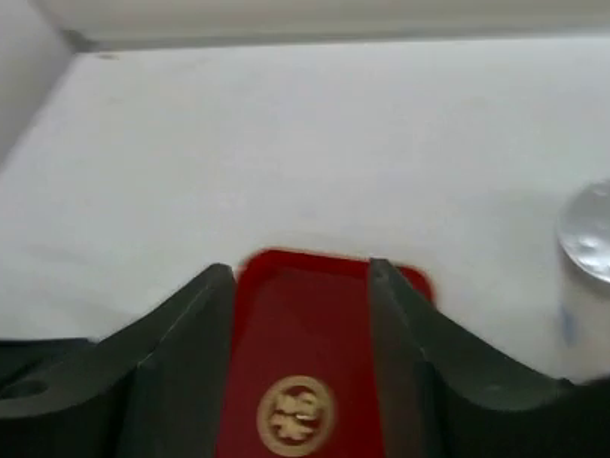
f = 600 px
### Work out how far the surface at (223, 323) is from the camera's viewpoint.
12.9 centimetres

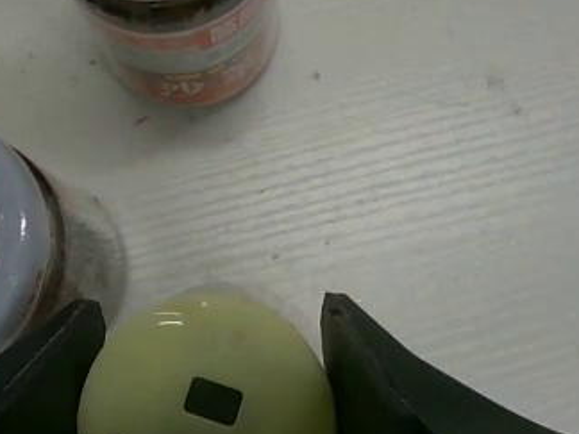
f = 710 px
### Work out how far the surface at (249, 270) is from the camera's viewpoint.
23.5 centimetres

